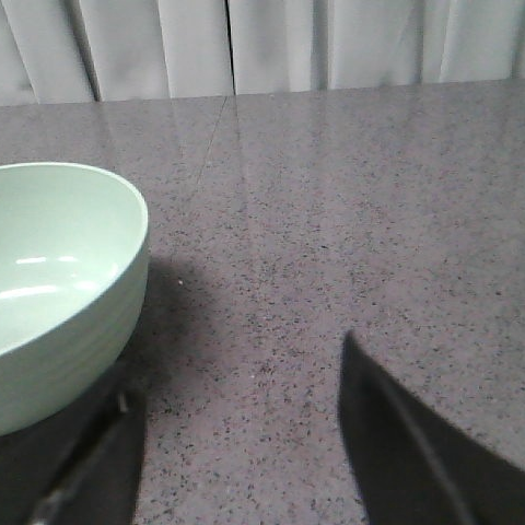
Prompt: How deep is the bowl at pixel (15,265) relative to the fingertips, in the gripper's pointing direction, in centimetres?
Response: 26.3 cm

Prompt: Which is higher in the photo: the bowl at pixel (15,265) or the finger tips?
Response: the bowl at pixel (15,265)

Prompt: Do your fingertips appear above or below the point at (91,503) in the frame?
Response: above

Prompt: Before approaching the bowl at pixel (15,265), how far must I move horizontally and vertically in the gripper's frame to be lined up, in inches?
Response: 6.2 in to the left; 3.0 in down

